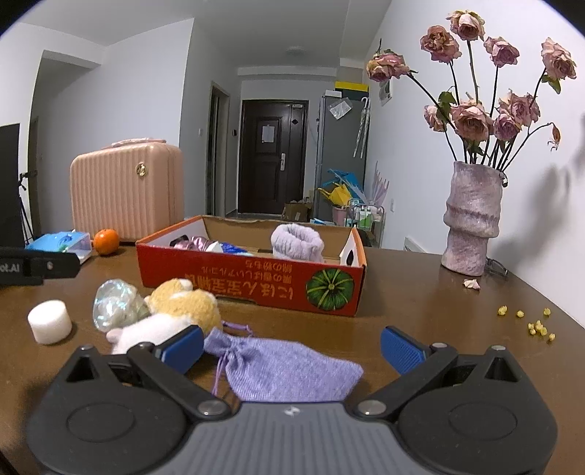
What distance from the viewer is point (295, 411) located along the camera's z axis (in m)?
0.055

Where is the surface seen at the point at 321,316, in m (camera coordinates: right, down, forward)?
(0.036, 0.068, 0.345)

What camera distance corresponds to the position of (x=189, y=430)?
4.6cm

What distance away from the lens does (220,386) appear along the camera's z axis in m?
0.219

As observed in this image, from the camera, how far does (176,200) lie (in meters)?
0.617

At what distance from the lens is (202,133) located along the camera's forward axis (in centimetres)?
303.5

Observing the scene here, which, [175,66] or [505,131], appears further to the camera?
[175,66]

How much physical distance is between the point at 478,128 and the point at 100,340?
23.85 inches

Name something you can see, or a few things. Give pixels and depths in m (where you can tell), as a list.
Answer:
- crinkly iridescent ball (115, 304): 0.239 m
- pink ribbed case (126, 187): 0.519 m
- lilac fluffy band (296, 242)
- red cardboard box (234, 281): 0.353 m
- lilac drawstring pouch (281, 368)
- white foam cylinder (50, 321)

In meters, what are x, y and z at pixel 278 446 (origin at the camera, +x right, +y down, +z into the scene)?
(-0.003, 0.035, 0.044)

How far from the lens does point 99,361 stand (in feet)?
0.217

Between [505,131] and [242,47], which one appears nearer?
[505,131]

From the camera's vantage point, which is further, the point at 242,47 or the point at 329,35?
the point at 242,47

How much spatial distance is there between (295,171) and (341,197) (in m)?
2.369

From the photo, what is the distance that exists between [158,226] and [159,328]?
1.366ft

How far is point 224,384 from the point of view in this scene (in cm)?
22.2

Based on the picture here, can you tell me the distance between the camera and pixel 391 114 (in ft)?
6.064

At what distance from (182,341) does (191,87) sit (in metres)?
3.287
